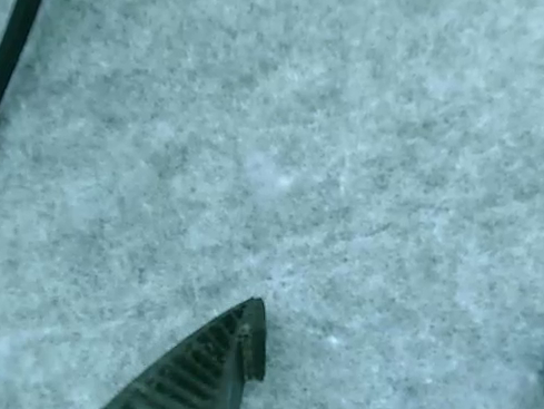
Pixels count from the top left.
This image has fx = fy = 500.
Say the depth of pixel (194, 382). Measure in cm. About 9.2 centimetres
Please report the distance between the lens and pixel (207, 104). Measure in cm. About 12.8 centimetres
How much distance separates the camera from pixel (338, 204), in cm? About 12.0 centimetres
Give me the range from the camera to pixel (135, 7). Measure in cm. About 13.4 centimetres
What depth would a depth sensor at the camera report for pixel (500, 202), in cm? About 11.2 centimetres
